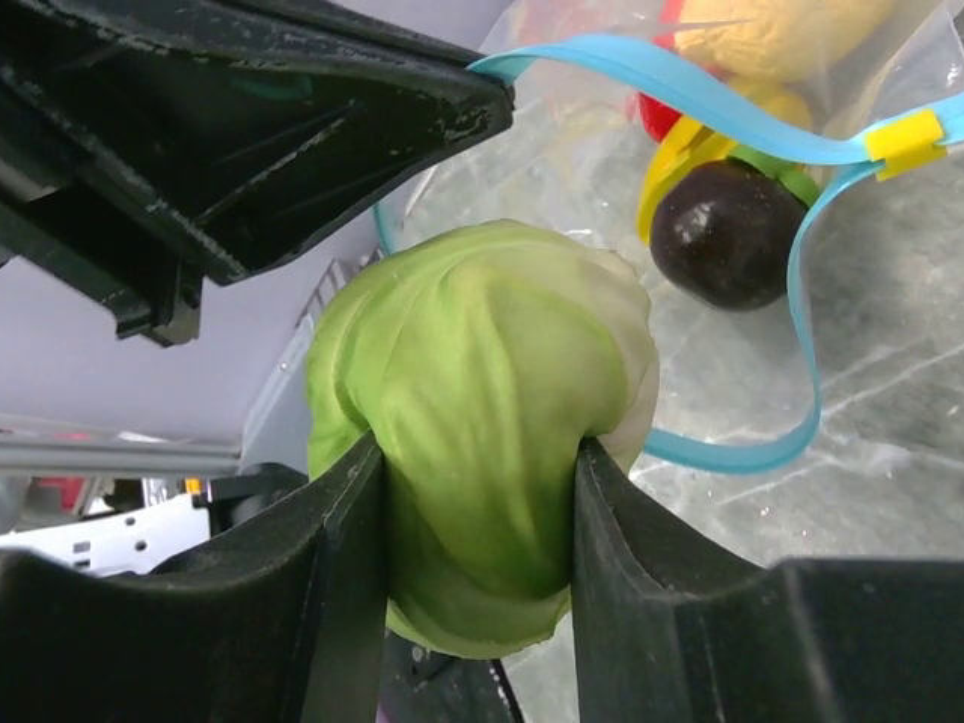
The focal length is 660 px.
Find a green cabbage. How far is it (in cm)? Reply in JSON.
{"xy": [484, 357], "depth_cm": 11.9}
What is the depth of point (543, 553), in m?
0.120
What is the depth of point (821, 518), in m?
0.287
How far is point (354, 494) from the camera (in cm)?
10.1
